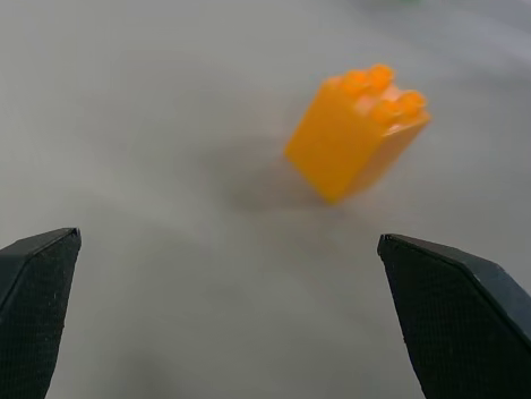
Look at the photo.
Q: Give me the width of the orange cube, please.
A: 4.6 centimeters
